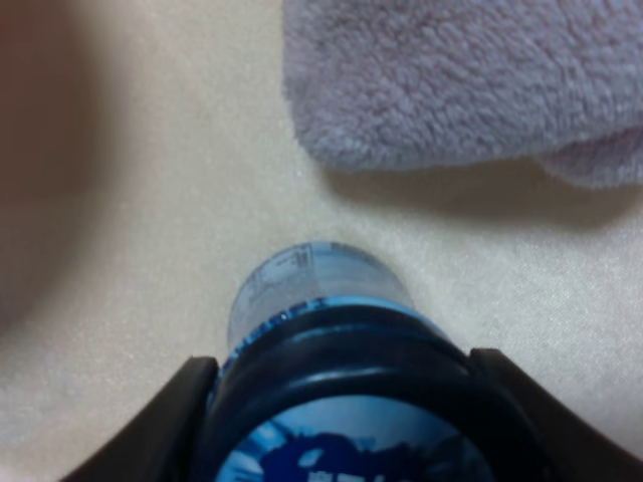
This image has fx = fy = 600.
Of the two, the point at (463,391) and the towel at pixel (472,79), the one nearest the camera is the point at (463,391).
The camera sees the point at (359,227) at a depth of 15.7 cm.
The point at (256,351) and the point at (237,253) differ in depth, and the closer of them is the point at (256,351).
